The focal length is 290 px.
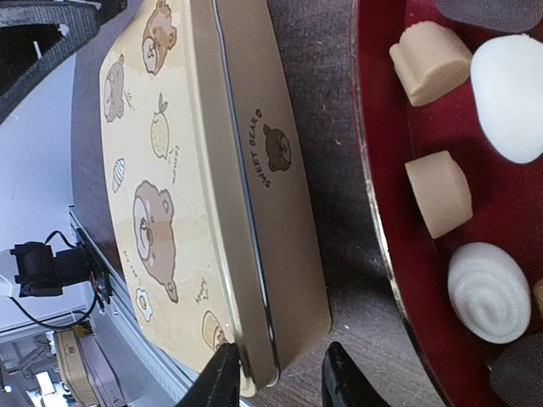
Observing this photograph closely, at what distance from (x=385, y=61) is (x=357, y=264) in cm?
8.1

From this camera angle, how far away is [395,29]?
82 millimetres

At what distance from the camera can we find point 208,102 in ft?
0.291

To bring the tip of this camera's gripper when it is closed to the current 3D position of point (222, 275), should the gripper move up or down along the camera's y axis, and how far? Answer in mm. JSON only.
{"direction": "up", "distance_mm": 31}

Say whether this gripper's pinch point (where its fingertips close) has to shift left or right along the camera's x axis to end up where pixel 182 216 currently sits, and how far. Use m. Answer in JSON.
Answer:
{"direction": "left", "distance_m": 0.036}

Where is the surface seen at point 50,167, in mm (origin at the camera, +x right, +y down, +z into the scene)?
(-502, -76, 503)

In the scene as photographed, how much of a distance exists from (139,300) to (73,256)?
1.187 feet

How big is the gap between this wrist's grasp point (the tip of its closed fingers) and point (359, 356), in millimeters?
52

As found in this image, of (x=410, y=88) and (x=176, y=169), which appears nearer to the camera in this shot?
(x=410, y=88)

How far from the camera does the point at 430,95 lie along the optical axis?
77 millimetres

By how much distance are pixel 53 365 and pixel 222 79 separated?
1490 millimetres

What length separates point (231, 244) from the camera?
0.089 meters

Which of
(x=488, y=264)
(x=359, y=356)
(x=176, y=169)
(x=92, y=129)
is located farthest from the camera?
(x=92, y=129)

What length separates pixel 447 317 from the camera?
0.081 meters

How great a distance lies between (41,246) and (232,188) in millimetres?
467

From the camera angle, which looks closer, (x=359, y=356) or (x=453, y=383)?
(x=453, y=383)

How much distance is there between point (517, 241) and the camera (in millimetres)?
71

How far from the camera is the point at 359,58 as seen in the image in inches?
3.00

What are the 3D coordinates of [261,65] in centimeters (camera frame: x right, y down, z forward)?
(-0.6, -5.7, 11.2)

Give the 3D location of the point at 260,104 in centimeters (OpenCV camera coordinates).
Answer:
(-0.6, -3.8, 10.8)

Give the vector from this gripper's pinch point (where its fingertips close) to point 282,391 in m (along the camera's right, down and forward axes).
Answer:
(0.003, 0.071, 0.069)

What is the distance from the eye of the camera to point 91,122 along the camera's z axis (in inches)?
14.05

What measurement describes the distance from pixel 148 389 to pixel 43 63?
467 millimetres

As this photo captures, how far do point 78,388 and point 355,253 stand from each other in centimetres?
81.1

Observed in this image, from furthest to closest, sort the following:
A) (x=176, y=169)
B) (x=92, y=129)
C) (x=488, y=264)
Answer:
(x=92, y=129) → (x=176, y=169) → (x=488, y=264)

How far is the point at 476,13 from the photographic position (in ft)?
0.181

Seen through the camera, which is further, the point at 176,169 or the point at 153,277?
the point at 153,277
